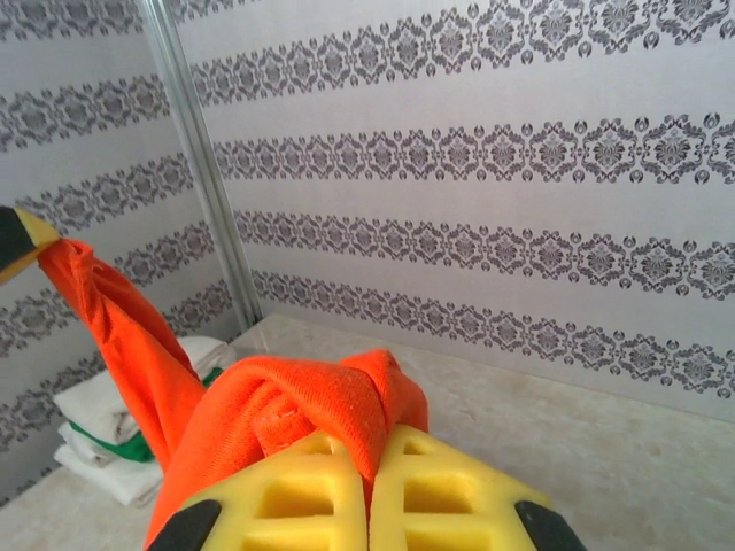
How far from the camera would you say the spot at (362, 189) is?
0.712 meters
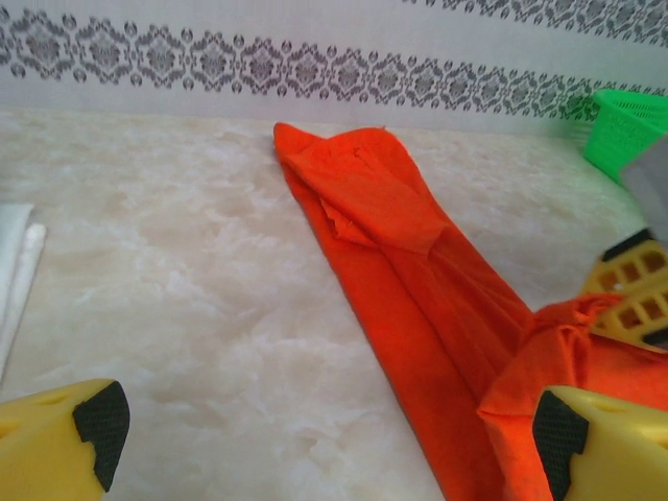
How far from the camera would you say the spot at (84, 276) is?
0.313 meters
